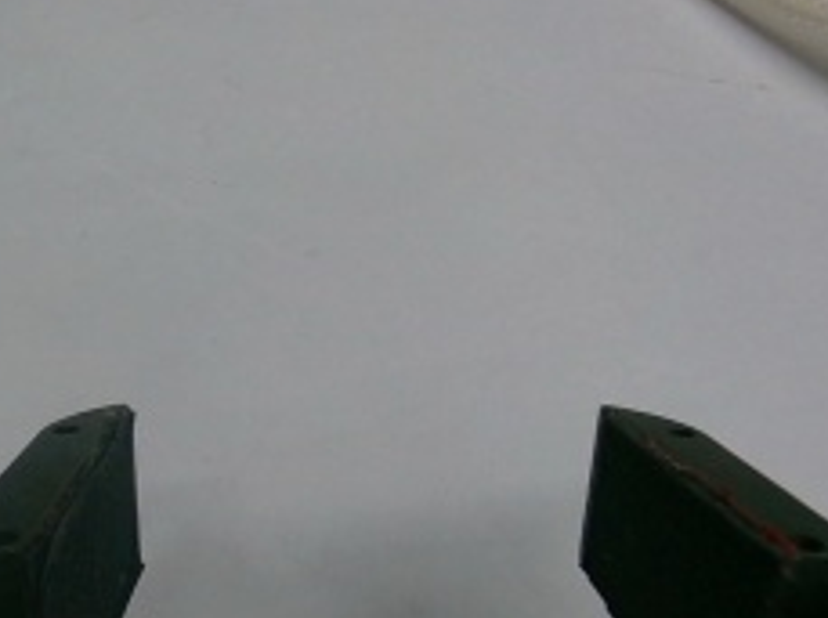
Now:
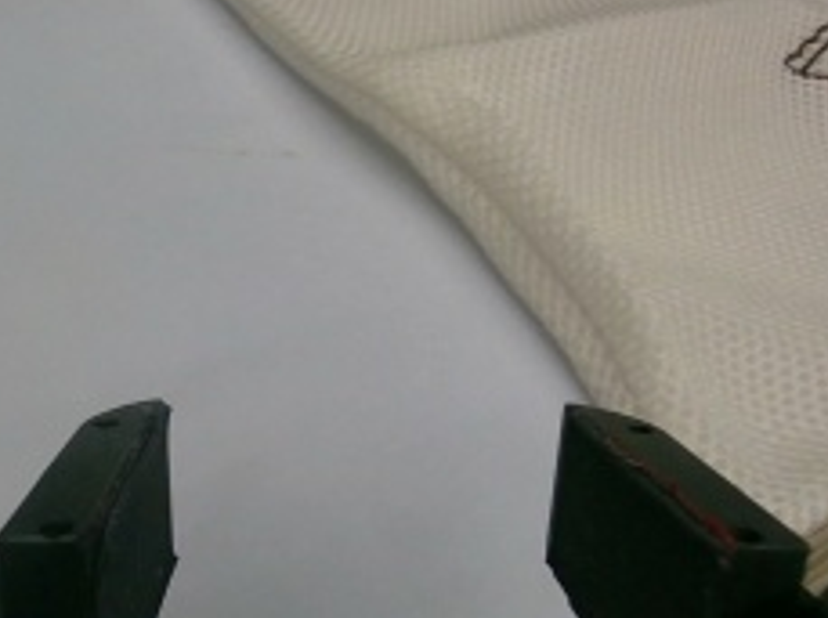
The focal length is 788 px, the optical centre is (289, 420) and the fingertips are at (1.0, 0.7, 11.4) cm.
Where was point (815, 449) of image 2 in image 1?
out of view
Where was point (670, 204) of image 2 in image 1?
out of view
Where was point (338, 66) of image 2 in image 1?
out of view
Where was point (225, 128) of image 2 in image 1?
[689, 63]
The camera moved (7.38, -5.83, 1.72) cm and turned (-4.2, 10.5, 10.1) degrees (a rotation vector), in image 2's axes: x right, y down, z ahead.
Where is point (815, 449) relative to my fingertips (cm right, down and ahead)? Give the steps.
Same point in image 1: out of view, so can't triangulate
Depth by eye ≈ 17.7 cm
Right of the camera = (x - centre x) × depth / focal length = (815 - 289) × 17.7 / 788 = 11.8 cm
Down from the camera = (y - centre y) × depth / focal length = (449 - 420) × 17.7 / 788 = 0.7 cm
Offset = (right, down, depth) - fingertips = (11.8, 0.7, 17.7) - (1.0, 0.7, 11.4) = (10.8, 0.0, 6.3) cm
Would the fingertips close on that exact spot? no
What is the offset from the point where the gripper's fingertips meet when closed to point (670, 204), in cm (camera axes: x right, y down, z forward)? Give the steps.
Same point in image 1: out of view, so can't triangulate
Depth by eye ≈ 22.8 cm
Right of the camera = (x - centre x) × depth / focal length = (670 - 289) × 22.8 / 788 = 11.0 cm
Down from the camera = (y - centre y) × depth / focal length = (204 - 420) × 22.8 / 788 = -6.2 cm
Offset = (right, down, depth) - fingertips = (11.0, -6.2, 22.8) - (1.0, 0.7, 11.4) = (10.0, -6.9, 11.4) cm
Would the fingertips close on that exact spot? no
